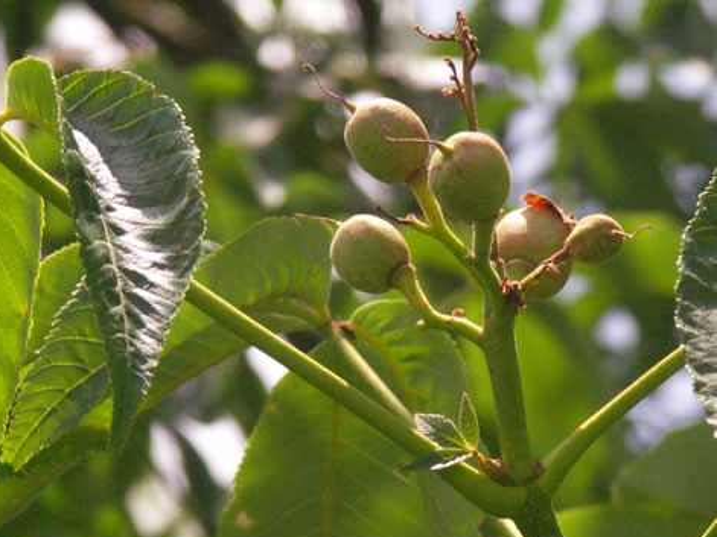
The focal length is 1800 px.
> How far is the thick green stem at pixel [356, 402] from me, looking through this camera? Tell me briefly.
From the lens, the thick green stem at pixel [356, 402] is about 43.0 centimetres away.
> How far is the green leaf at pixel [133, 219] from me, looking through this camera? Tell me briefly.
From the lens, the green leaf at pixel [133, 219] is about 39.2 centimetres away.
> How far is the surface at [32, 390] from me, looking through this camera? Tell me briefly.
From the lens, the surface at [32, 390] is about 43.9 centimetres away.
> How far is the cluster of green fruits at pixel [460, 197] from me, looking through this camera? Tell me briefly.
From the lens, the cluster of green fruits at pixel [460, 197] is about 42.0 centimetres away.
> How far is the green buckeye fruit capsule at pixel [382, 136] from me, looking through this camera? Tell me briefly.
From the lens, the green buckeye fruit capsule at pixel [382, 136] is about 44.0 centimetres away.
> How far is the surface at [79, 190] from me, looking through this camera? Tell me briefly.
From the lens, the surface at [79, 190] is about 38.7 centimetres away.
